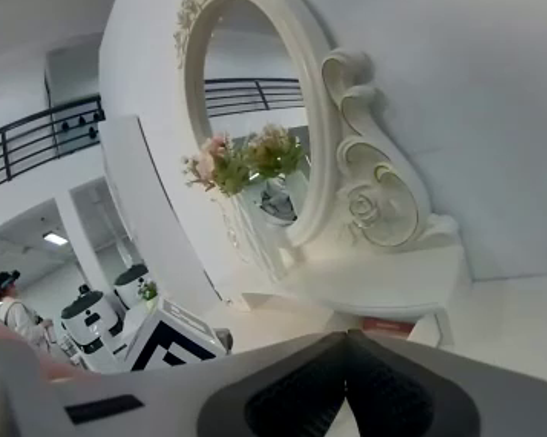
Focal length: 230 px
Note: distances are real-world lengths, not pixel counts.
est. distance the point at [354, 151] to the point at [149, 121] = 128.4 cm.
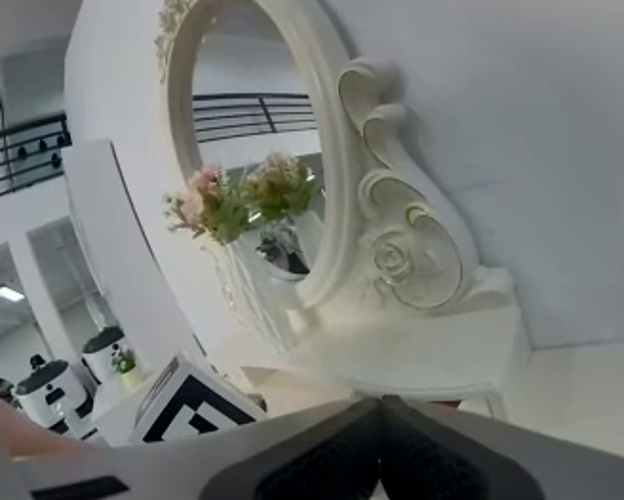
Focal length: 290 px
est. distance the point at [187, 327] to the point at [539, 73] = 153.5 cm.
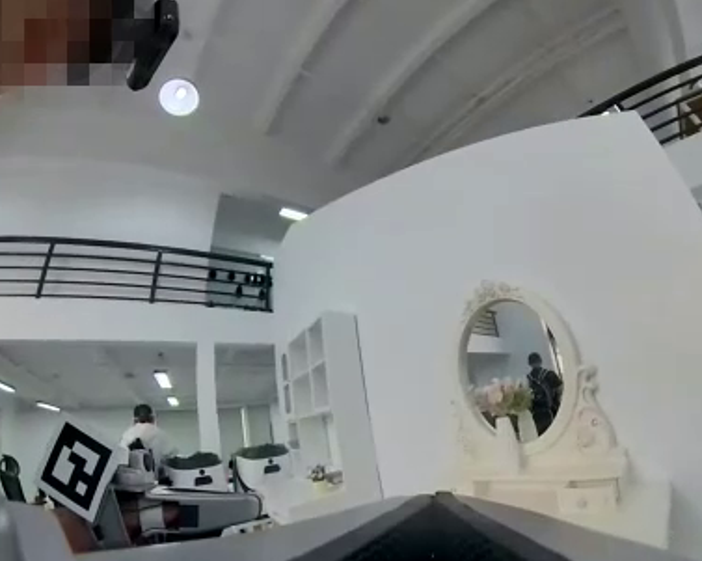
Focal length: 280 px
est. distance the point at [498, 377] to the point at [192, 349] = 367.4 cm.
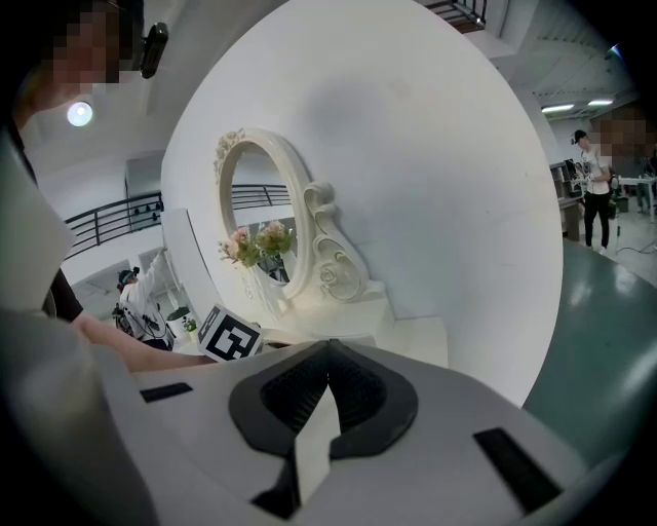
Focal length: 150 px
est. distance the point at [273, 193] to the point at [365, 335] = 52.1 cm.
